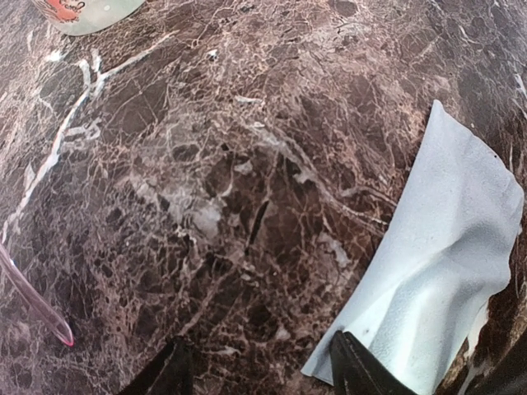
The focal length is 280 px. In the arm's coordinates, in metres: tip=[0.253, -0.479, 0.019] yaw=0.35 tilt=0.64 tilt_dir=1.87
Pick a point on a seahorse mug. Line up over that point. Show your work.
Seahorse mug: pixel (77, 18)
Going straight down, the gripper lands at: (262, 345)
Gap right in the image ≈ -0.097 m
Gap up in the image ≈ 0.152 m
Image right, in the arm's axes = (cos(yaw), sin(yaw)) = (cos(0.35), sin(0.35)) = (0.939, 0.343)
Image up, in the arm's axes = (-sin(yaw), cos(yaw)) = (-0.343, 0.939)
Move = gap right * image right + gap up * image up = -0.097 * (0.939, 0.343) + 0.152 * (-0.343, 0.939) = (-0.143, 0.109) m
Target = tip + move = (0.253, -0.479) + (-0.143, 0.109) = (0.110, -0.370) m
Distance to move = sqrt((-0.143)^2 + 0.109^2) = 0.180 m
Lined up to begin with (within 0.02 m)? 0.180 >= 0.02, so no
